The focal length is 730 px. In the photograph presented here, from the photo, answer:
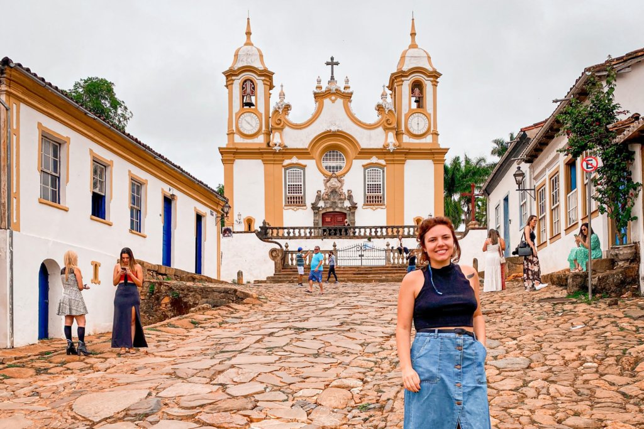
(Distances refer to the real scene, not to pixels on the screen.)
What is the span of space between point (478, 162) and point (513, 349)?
43.3 m

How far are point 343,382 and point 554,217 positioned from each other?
13.0 m

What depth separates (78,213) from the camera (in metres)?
13.8

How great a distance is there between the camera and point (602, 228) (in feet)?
46.9

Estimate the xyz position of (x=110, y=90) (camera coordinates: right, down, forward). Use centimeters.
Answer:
(-1175, -688, 4053)

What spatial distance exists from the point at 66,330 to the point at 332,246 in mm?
22284

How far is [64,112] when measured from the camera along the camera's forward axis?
1318cm

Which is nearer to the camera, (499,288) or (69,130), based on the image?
(69,130)

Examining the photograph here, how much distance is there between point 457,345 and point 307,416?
10.4 feet

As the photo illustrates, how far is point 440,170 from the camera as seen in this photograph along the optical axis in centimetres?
3906

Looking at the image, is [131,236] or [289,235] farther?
[289,235]

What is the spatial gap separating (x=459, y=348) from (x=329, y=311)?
412 inches

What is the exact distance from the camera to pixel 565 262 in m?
17.5

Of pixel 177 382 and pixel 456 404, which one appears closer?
pixel 456 404

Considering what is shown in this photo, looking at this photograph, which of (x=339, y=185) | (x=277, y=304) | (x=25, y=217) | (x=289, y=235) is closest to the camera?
(x=25, y=217)

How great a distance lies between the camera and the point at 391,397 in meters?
6.96

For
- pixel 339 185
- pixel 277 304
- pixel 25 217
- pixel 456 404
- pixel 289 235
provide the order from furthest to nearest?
pixel 339 185, pixel 289 235, pixel 277 304, pixel 25 217, pixel 456 404

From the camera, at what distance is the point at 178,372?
8.24 meters

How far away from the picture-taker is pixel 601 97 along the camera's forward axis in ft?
43.5

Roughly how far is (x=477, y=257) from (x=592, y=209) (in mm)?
15588

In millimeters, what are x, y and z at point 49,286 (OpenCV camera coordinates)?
(-4605, 1214, 12359)

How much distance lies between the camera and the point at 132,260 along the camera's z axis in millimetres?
9836

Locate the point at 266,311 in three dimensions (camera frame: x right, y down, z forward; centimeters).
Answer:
(-109, 189, 1427)
